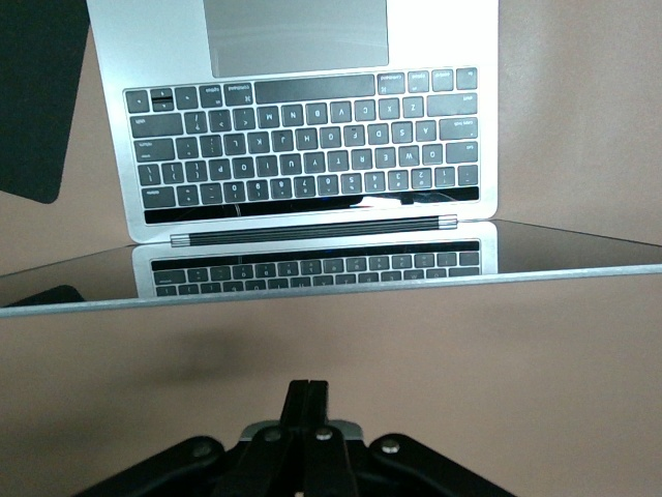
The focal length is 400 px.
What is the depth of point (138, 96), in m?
0.306
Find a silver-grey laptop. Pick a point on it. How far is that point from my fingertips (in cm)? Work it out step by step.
Where the fingertips would meet: pixel (309, 404), depth ≈ 16.4 cm
Silver-grey laptop: pixel (272, 119), depth ≈ 31.1 cm
Ahead = object depth − fingertip depth = 31.1 − 16.4 = 14.7 cm
Right of the fingertips ≈ -3.8 cm
Down from the fingertips ≈ -16.6 cm
Total distance = √(ahead² + right² + down²) = √(14.7² + (-3.8)² + (-16.6)²) = 22.5 cm
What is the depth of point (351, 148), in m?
0.318
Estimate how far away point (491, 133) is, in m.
0.317
